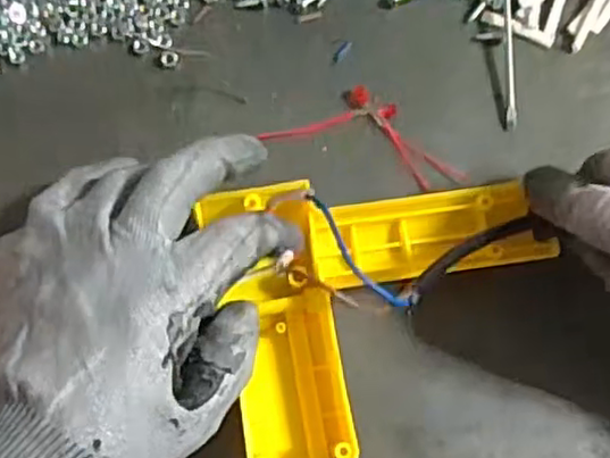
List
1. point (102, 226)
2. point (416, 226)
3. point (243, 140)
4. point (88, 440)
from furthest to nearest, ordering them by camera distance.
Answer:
point (416, 226) > point (243, 140) > point (102, 226) > point (88, 440)

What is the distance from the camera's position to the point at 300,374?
0.999 feet

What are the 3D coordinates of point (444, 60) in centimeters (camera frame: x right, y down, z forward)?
(6.2, -7.5, 35.3)

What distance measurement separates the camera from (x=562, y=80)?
354mm

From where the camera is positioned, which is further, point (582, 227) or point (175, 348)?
point (582, 227)

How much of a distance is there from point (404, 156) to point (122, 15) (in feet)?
0.468

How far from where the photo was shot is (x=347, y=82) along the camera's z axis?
348mm

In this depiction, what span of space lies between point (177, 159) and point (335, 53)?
4.52 inches

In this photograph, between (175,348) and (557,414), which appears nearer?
(175,348)

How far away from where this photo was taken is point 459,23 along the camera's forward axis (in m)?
0.357

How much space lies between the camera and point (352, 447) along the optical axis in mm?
282

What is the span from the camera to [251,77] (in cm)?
34.2

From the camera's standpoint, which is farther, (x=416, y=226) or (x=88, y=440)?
(x=416, y=226)

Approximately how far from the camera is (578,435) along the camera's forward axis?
0.310 metres

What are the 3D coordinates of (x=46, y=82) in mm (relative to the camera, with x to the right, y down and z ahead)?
(-117, -66, 337)

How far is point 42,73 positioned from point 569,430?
276 millimetres

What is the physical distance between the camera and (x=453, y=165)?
33.7 cm

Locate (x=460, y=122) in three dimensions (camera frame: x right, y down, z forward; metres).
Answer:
(0.068, -0.047, 0.344)

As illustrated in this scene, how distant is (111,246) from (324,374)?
107mm

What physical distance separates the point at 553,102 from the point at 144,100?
7.21 inches

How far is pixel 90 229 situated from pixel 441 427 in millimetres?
163

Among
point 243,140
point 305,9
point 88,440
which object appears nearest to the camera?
point 88,440

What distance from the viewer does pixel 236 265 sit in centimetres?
25.7
